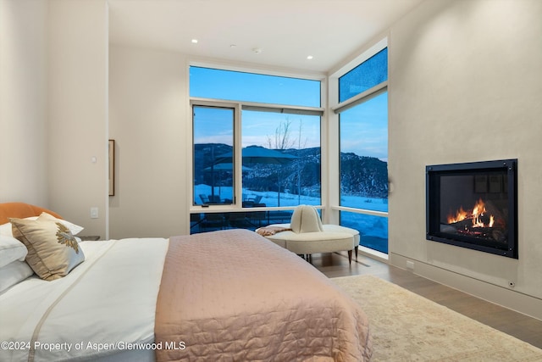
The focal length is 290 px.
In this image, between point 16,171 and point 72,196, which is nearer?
point 16,171

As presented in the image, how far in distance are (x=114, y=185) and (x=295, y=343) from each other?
4.07 meters

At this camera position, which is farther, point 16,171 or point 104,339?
point 16,171

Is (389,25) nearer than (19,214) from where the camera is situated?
No

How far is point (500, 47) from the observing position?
264 centimetres

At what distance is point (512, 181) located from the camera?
2506 millimetres

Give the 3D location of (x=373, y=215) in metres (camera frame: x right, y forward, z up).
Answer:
(1.65, 4.70, -0.56)

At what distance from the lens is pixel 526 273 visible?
2434 mm

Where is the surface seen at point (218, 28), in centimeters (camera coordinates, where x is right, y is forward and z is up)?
(-71, 400, 208)

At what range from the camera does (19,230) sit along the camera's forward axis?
5.38 feet

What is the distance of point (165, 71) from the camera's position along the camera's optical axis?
4.69 meters

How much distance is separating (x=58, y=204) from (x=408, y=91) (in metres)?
4.32

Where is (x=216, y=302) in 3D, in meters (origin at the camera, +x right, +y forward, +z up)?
(-0.24, 1.28, -0.53)

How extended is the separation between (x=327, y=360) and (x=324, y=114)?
193 inches

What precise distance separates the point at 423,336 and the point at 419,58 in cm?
304

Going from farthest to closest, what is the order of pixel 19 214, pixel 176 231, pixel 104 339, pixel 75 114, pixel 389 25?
pixel 176 231 > pixel 389 25 > pixel 75 114 > pixel 19 214 > pixel 104 339

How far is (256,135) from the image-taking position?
5.40 metres

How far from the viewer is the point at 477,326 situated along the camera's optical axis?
2.21 meters

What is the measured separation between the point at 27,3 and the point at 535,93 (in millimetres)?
4589

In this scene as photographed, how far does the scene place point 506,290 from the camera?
2.58 metres

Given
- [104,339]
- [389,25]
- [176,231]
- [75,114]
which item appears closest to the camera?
[104,339]

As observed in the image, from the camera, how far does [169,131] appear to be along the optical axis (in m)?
4.71

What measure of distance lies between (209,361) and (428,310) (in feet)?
6.92
